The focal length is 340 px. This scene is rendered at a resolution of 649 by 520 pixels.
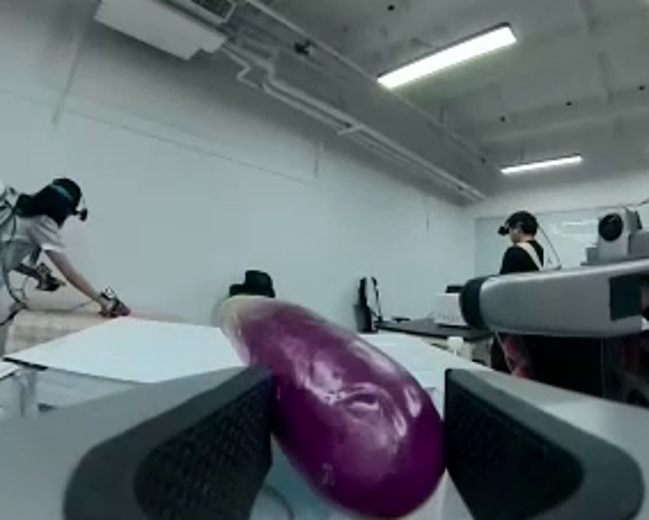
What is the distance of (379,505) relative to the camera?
76 mm

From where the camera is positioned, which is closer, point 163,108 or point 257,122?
point 163,108

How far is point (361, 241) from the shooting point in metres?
4.281

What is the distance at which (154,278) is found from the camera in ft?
8.885

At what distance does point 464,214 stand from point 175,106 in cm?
525.4

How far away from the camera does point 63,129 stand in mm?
2152

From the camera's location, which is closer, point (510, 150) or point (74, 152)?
point (74, 152)

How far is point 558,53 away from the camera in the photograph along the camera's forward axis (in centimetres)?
287.3

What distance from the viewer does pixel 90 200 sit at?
2.350 metres

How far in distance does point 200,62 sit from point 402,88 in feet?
8.323

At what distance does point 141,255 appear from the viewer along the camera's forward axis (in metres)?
2.628

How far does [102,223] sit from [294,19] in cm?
253.4

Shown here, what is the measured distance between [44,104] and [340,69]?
2871mm

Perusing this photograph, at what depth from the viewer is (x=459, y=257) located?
6015 millimetres

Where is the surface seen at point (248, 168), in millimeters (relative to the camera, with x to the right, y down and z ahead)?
(-742, -873, 3241)

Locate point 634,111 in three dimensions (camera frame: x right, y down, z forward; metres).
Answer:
(4.093, -1.868, 3.257)

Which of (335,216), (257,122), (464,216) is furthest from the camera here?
(464,216)

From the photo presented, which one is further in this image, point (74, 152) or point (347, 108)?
point (347, 108)

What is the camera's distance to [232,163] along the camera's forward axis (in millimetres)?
3128

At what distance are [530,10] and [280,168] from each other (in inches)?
115.85

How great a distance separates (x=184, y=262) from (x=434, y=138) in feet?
13.372

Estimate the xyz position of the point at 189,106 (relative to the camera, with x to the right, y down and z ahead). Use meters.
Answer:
(-1.226, -1.326, 2.798)

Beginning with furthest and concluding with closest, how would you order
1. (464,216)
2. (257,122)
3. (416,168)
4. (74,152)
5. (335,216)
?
(464,216), (416,168), (335,216), (257,122), (74,152)
